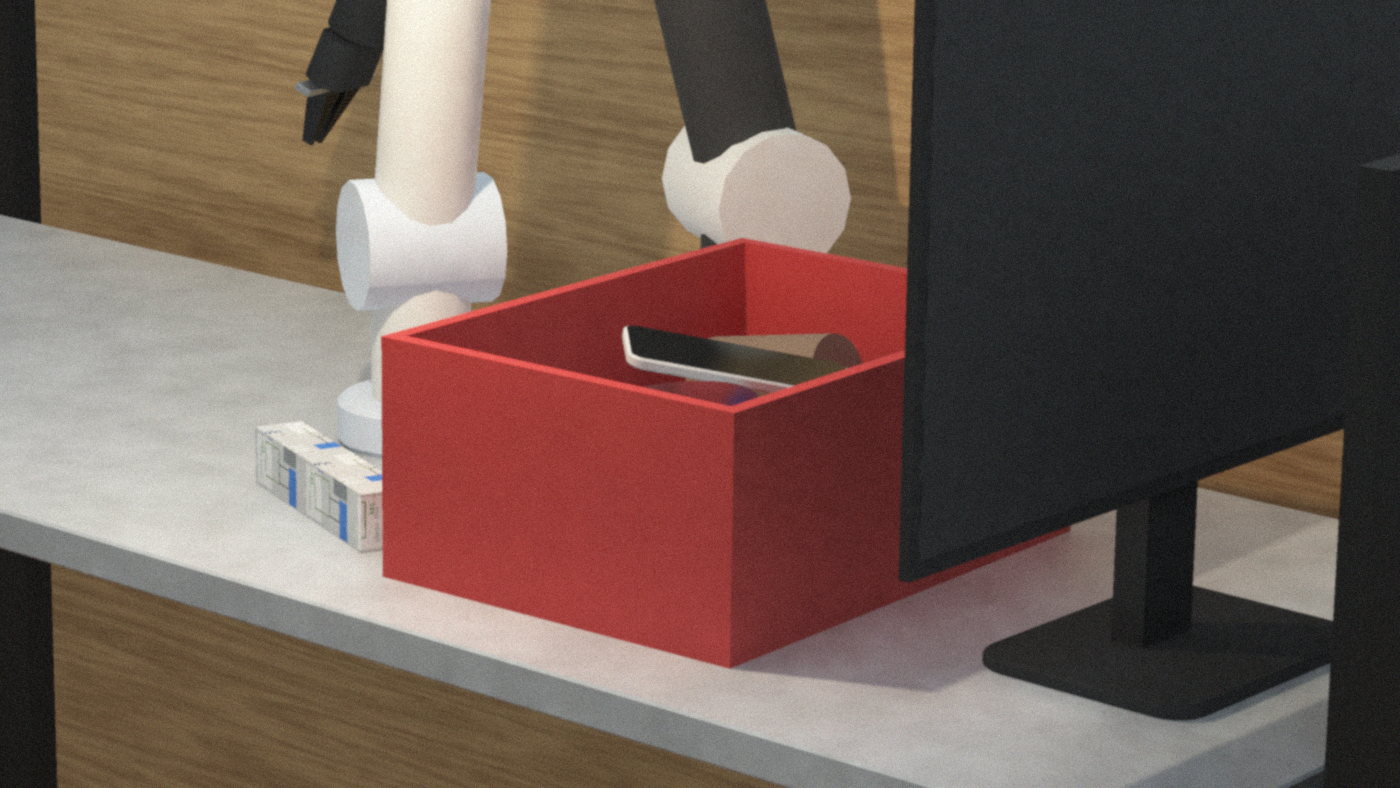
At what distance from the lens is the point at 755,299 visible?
119.09 inches

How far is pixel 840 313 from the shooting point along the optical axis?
2978mm

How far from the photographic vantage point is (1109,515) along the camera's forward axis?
294.1 centimetres

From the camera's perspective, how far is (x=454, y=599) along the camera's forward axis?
107.42 inches

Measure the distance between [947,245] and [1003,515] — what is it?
0.621 ft

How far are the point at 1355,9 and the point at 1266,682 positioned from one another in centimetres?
44.8

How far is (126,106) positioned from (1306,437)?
1505mm

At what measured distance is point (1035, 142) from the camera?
7.903 feet

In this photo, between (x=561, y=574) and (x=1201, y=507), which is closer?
(x=561, y=574)

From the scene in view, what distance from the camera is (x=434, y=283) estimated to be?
3039mm

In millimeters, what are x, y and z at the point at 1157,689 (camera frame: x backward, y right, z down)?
(-2540, 287, 185)

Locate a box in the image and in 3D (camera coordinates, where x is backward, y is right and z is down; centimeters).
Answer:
(322, 482), at (-287.5, -26.8, 6.3)

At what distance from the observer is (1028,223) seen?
2.42 m

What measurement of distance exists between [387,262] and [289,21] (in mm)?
708

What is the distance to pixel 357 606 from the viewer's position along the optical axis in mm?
2711

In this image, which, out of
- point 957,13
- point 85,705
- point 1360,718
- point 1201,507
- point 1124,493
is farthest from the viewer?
point 85,705

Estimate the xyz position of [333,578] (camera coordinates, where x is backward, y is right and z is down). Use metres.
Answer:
(-2.770, -0.250, 0.126)

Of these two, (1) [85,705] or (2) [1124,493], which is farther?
(1) [85,705]
